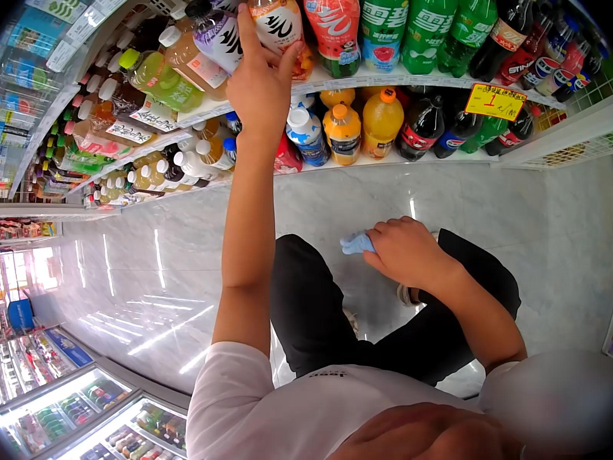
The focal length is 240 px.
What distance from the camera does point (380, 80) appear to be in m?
0.311

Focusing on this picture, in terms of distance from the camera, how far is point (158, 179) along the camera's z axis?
2.185 feet

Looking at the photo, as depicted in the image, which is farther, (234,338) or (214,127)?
(214,127)

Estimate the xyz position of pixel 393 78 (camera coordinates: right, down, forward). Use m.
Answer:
(0.142, -0.244, 0.304)

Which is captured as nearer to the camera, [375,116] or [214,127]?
[375,116]

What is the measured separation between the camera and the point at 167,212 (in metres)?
0.959

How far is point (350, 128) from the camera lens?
473 mm

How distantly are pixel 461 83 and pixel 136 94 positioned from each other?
1.870 feet

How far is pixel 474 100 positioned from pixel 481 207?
0.542 metres

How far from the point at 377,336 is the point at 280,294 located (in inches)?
19.70

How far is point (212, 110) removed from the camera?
0.362m

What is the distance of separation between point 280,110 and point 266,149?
5.2cm

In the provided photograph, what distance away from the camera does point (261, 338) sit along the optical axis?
0.293 metres

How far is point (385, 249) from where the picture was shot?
32.0cm

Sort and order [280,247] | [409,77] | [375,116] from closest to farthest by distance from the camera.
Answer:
[409,77] → [375,116] → [280,247]

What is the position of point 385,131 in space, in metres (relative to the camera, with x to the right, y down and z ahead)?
(0.188, -0.232, 0.500)

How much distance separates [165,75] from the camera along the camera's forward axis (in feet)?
0.834

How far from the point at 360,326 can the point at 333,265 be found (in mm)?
256

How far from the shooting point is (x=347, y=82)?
0.325 m

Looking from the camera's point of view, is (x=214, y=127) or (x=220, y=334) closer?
(x=220, y=334)

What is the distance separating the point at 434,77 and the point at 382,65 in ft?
0.322

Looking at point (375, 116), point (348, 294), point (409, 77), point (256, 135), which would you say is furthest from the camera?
point (348, 294)

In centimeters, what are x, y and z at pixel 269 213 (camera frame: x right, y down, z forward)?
(-5.2, -2.4, 32.9)
